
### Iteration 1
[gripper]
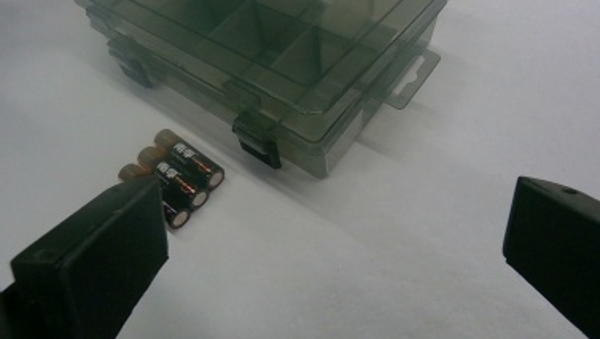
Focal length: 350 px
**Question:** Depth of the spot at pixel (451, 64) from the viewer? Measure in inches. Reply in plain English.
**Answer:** Somewhere near 8.8 inches.

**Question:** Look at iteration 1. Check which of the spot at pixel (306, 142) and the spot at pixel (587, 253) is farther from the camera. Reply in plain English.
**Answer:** The spot at pixel (306, 142), by depth.

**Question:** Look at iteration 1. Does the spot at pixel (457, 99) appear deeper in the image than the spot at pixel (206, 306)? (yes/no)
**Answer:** Yes.


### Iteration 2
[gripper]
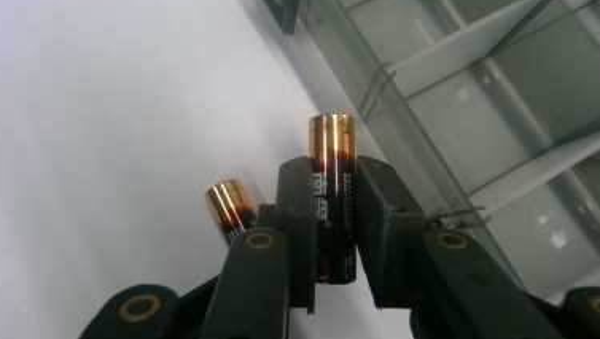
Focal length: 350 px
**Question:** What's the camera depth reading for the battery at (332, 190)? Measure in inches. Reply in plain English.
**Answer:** Close to 3.8 inches.


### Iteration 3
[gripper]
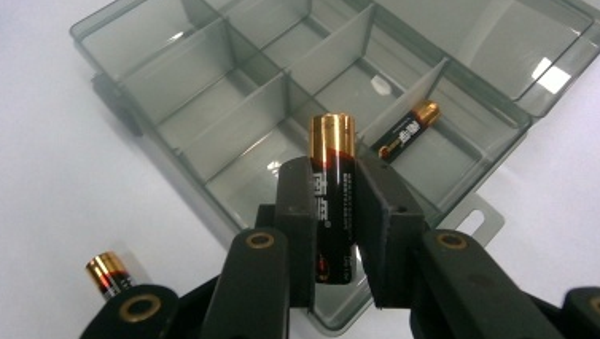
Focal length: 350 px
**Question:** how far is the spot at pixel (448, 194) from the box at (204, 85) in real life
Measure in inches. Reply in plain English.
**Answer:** They're about 6.0 inches apart.

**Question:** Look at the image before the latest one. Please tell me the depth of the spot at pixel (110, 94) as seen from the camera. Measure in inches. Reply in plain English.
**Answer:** The camera is 5.8 inches from the spot at pixel (110, 94).

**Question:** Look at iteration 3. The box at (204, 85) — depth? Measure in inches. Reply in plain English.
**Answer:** It's roughly 8.2 inches from the lens.


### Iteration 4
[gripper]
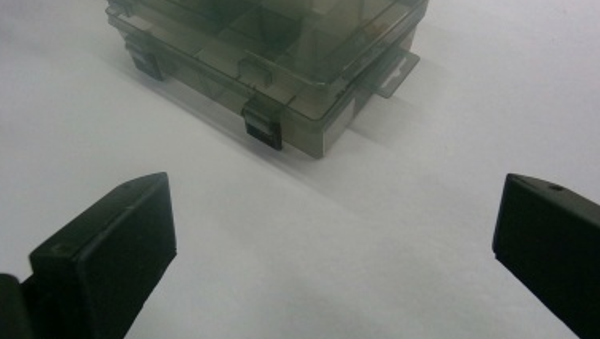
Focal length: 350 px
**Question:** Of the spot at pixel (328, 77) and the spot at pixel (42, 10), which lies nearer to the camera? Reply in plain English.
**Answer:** It looks like the spot at pixel (328, 77) is nearer.

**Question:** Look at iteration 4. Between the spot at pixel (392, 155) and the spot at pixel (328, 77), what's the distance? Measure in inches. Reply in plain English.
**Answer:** Somewhere around 2.8 inches.

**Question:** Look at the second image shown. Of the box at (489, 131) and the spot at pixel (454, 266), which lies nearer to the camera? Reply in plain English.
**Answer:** The spot at pixel (454, 266) is in front.

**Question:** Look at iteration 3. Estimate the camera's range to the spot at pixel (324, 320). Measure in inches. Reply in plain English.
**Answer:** I'd estimate 5.0 inches.

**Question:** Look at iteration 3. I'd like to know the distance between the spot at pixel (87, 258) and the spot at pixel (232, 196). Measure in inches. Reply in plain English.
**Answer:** Looks like 3.2 inches.

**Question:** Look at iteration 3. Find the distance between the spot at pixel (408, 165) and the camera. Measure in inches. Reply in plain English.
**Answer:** The spot at pixel (408, 165) sits about 7.5 inches away.

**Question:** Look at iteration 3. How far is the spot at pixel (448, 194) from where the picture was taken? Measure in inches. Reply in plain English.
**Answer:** 7.2 inches.

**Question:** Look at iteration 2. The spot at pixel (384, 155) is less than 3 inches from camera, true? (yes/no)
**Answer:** No.

